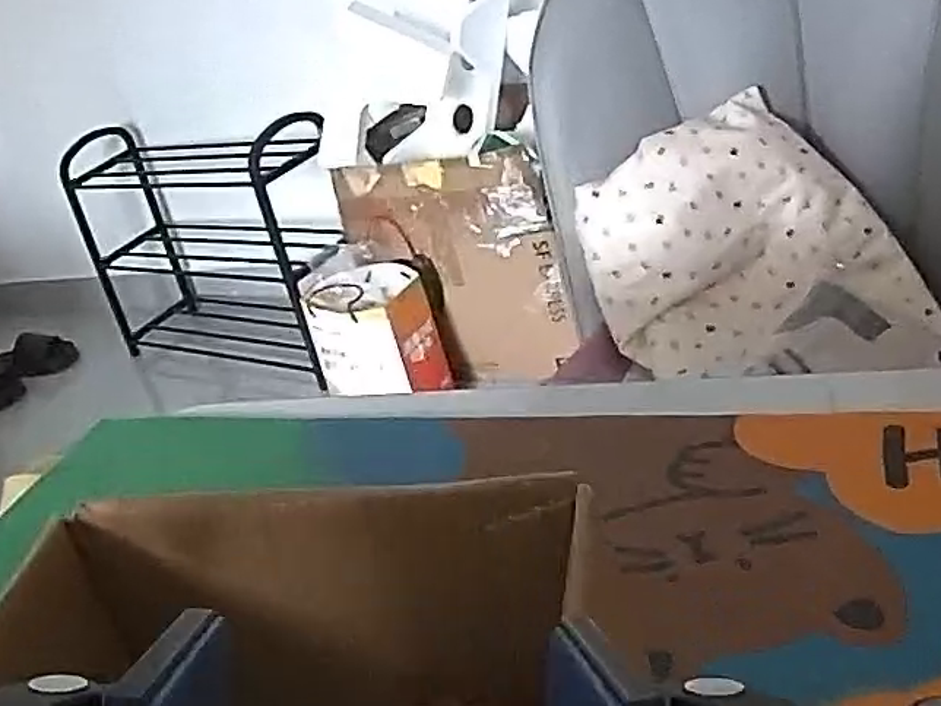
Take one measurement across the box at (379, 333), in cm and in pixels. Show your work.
Physical size ≈ 20.9 cm
Edge pixels: (315, 353), (432, 317)
Size in pixels = √((432 - 315)² + (353 - 317)²) = 122 px
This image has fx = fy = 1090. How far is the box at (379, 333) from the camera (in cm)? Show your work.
Distance from the camera = focal length · physical size / size in pixels = 1090 · 20.9 / 122 = 186.7 cm
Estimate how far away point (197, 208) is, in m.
2.449
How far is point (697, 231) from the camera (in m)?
0.853
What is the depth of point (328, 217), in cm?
206.7
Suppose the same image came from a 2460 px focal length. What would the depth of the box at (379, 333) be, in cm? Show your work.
Distance from the camera = focal length · physical size / size in pixels = 2460 · 20.9 / 122 = 421.4 cm
